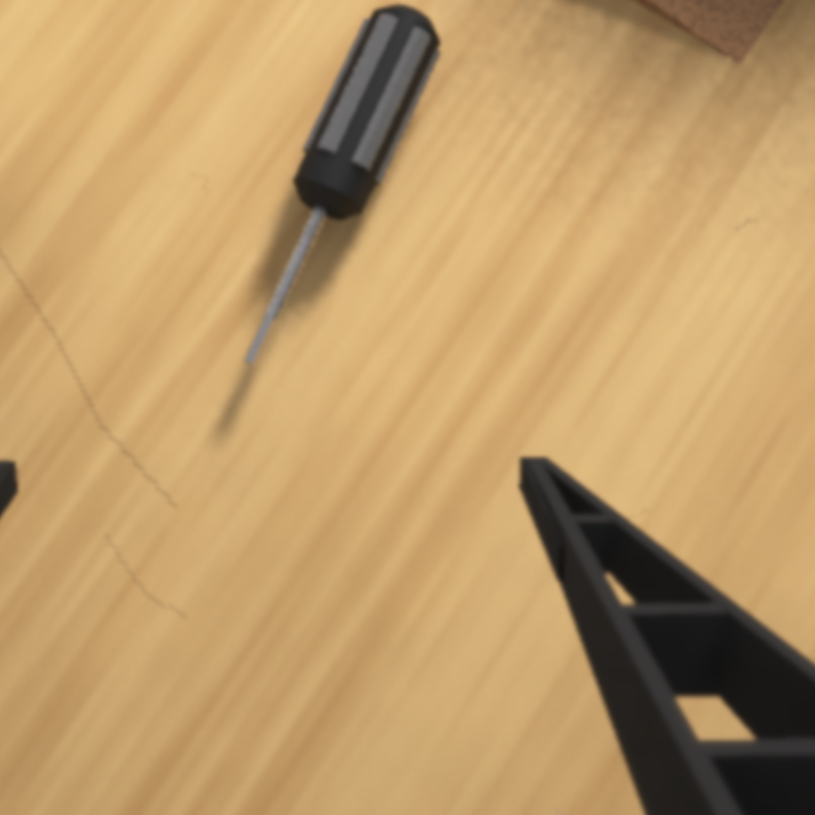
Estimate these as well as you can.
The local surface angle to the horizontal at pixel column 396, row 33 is 8°.
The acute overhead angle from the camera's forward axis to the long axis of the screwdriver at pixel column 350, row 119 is 27°.
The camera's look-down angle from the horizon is 84°.
